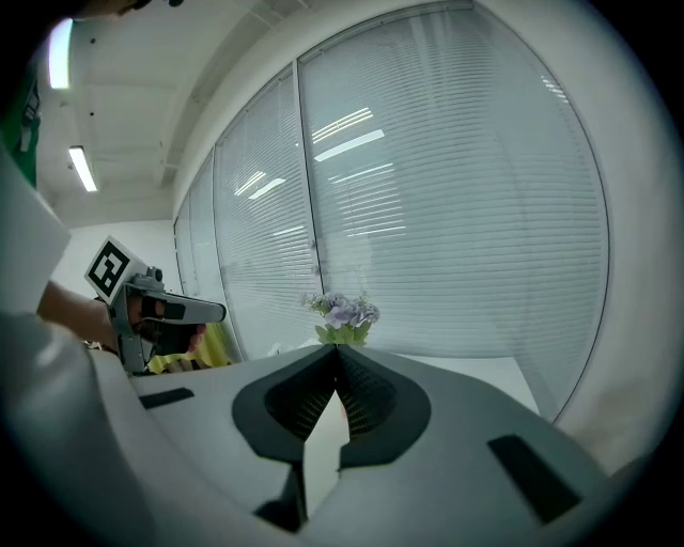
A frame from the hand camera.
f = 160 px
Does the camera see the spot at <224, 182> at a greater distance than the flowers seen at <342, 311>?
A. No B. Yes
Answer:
B
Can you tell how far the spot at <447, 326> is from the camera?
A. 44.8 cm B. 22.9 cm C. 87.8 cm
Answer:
A
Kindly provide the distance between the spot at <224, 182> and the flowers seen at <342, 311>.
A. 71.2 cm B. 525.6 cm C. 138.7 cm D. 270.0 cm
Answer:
C
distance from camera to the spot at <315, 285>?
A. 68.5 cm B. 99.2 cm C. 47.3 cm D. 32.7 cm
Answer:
A
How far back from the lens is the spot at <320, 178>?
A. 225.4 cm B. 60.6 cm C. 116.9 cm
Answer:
B
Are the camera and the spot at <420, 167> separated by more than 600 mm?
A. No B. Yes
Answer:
A
